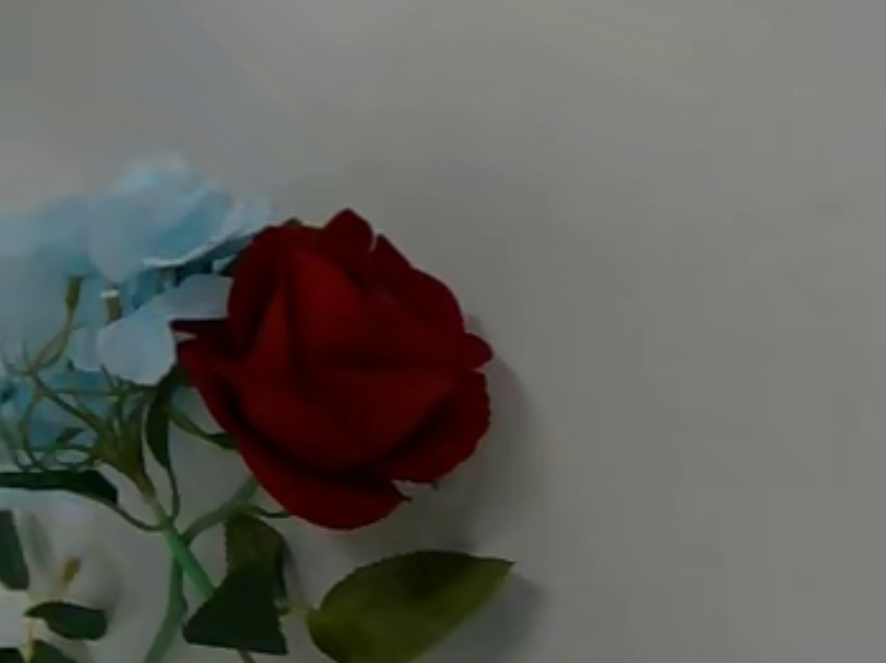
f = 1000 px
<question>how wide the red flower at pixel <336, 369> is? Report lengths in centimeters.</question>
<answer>7.6 centimeters</answer>
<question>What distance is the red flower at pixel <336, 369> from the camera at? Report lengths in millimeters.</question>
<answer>271 millimeters</answer>
